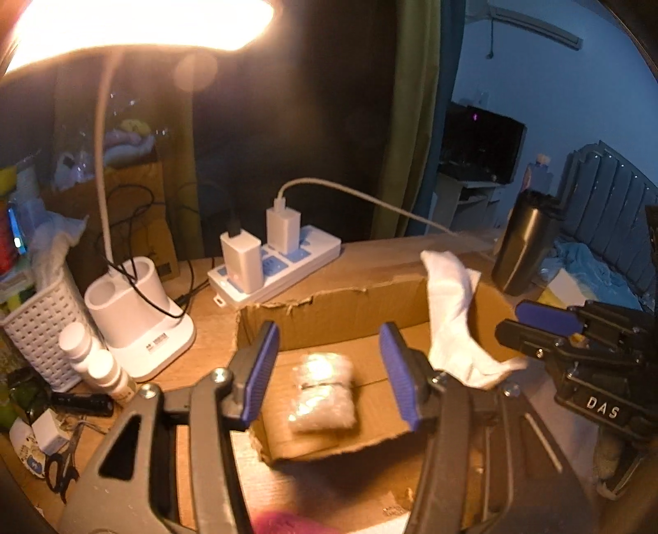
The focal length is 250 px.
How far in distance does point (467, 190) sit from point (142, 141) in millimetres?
1300

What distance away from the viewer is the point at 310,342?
0.239 m

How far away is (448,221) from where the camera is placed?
1100mm

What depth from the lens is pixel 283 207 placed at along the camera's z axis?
1.040ft

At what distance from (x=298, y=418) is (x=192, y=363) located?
0.128 meters

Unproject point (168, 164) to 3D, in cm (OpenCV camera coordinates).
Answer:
(-23.2, -14.8, 29.4)

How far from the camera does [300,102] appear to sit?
0.584 metres

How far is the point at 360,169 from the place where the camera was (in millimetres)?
845

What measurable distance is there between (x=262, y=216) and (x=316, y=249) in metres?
0.397

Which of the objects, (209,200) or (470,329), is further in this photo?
(209,200)

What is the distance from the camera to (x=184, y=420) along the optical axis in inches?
2.48

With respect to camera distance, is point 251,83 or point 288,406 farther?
point 251,83

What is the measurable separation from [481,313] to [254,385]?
0.270 meters

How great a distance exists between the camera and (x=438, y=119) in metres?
0.789

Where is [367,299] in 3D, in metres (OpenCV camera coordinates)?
(0.037, 0.032, 0.234)

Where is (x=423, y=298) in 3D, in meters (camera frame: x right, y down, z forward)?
(0.106, 0.036, 0.262)

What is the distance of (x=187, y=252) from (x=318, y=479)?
1.286 ft

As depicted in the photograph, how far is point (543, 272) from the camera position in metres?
0.381

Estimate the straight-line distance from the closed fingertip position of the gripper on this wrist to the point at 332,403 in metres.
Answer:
0.075

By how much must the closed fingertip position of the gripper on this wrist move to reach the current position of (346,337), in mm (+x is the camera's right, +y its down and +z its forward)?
(20, 39, 121)

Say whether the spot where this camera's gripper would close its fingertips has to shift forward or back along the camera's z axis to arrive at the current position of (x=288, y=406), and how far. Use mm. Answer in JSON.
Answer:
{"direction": "forward", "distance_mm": 58}

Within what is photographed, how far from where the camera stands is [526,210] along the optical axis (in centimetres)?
27.2

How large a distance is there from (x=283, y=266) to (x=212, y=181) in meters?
0.371

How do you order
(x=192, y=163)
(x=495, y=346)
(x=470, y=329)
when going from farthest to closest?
(x=192, y=163)
(x=470, y=329)
(x=495, y=346)

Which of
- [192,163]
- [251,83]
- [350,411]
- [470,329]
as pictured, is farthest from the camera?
[251,83]

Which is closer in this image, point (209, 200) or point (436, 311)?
point (436, 311)

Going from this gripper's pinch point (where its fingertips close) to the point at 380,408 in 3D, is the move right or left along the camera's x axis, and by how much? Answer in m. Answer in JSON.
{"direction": "right", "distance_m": 0.047}
